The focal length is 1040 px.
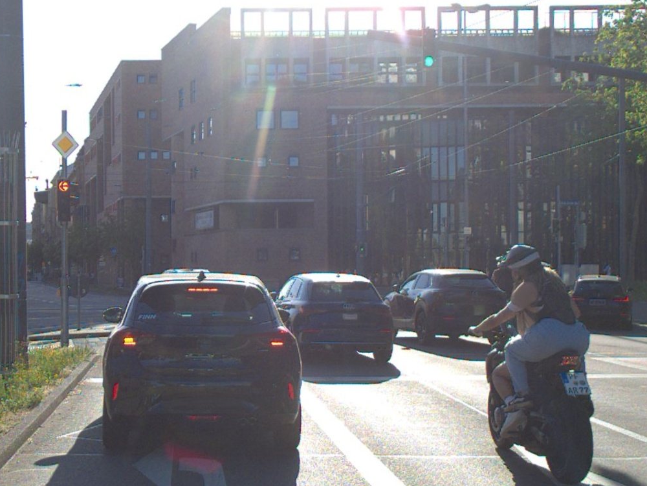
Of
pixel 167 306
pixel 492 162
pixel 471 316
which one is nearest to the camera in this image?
pixel 167 306

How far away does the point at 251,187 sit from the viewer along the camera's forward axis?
77.9 metres

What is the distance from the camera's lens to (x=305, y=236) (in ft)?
256

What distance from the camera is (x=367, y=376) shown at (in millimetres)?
15088

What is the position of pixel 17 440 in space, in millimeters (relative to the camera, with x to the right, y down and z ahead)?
(-2514, 1548, 8387)

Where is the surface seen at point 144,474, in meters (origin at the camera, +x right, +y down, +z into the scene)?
(-1.32, 1.63, 7.63)

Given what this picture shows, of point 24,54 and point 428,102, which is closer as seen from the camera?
point 24,54

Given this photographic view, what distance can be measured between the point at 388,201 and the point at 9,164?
64.3 meters

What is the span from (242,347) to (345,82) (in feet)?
234

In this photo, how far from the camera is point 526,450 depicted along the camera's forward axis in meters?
8.90

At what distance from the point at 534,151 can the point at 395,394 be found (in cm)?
6569

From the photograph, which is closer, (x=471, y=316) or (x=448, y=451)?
(x=448, y=451)

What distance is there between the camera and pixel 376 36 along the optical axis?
22.8 m

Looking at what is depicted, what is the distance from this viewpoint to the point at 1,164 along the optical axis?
525 inches

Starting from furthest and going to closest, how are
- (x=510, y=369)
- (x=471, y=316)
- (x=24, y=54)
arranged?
(x=471, y=316)
(x=24, y=54)
(x=510, y=369)

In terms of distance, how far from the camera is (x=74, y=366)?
15051 mm

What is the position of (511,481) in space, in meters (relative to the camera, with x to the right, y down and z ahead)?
(1.38, 1.67, 7.80)

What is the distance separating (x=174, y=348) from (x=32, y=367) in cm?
575

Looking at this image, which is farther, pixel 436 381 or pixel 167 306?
pixel 436 381

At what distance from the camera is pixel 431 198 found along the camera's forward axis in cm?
7645

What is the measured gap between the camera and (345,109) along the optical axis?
79.6 meters

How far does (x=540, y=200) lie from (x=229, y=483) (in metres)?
71.4

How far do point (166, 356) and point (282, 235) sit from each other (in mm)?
69615
